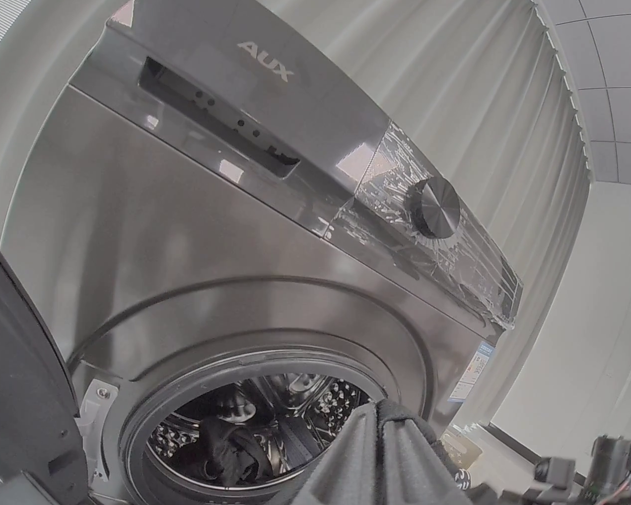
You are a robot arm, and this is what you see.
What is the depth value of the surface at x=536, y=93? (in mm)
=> About 1033 millimeters.
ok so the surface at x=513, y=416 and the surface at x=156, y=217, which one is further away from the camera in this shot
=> The surface at x=513, y=416.
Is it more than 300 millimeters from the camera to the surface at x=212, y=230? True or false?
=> False
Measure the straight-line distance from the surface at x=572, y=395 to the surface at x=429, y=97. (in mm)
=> Around 2507 millimeters.
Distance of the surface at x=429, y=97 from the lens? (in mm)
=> I'd say 814 millimeters.
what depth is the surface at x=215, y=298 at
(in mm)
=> I'd say 187 millimeters.
